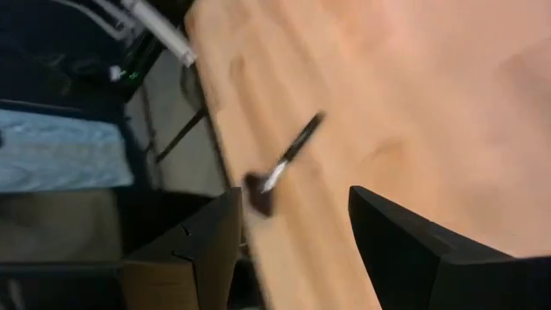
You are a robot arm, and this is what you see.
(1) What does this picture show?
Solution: It shows a brush with a dark handle lying on a light wooden tabletop, with two dark gripper fingers at the bottom of the view.
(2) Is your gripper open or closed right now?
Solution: It's open.
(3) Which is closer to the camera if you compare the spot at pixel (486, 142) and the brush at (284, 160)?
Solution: the spot at pixel (486, 142)
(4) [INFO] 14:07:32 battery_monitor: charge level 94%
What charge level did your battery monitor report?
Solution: 94%
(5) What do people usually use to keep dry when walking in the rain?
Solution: An umbrella or a raincoat.
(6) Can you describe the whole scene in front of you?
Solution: A light wooden surface with visible grain fills much of the view, and a small brush with dark bristles rests near its edge. Beyond the edge, on the left, is a blurry area with dark shapes and a pale blue patch. My two dark gripper fingers reach in from the bottom.
